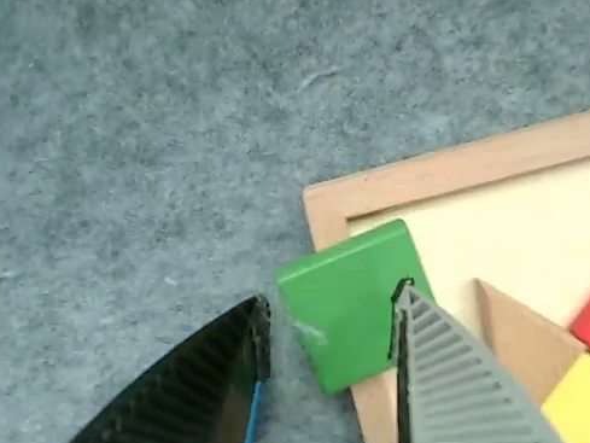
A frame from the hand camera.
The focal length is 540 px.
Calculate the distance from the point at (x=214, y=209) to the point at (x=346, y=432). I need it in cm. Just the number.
7.8
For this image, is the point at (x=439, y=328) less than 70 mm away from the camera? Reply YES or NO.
NO.
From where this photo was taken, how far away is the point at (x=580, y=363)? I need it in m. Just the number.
0.145
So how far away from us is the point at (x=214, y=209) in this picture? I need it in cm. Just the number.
14.9
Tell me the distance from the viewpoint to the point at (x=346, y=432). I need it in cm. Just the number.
16.3
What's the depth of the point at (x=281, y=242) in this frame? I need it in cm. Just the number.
15.0
